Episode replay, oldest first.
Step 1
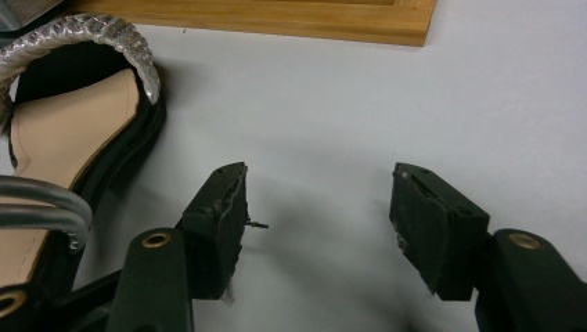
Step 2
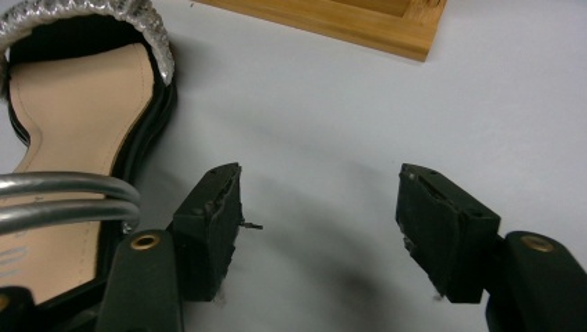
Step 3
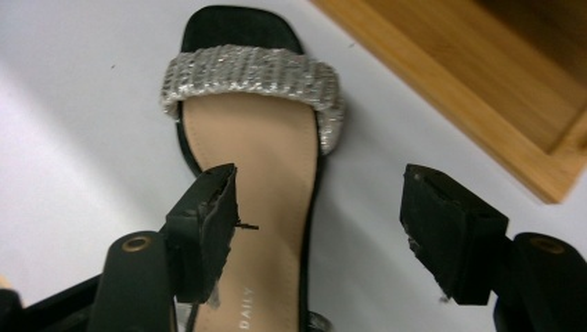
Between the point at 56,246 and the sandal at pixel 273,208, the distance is 12.9 cm.
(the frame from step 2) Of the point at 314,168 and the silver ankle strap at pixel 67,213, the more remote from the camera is the point at 314,168.
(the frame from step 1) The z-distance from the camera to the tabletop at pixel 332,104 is 14.6 cm.
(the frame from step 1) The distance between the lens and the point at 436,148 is 12.1 cm.
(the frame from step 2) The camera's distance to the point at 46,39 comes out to 16.0 cm.
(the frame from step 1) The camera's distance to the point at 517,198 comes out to 10.5 cm.
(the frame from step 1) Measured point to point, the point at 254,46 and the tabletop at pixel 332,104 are 7.3 cm apart.
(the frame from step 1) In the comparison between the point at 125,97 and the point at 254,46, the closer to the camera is the point at 125,97.
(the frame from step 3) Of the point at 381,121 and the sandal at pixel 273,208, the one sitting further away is the point at 381,121.
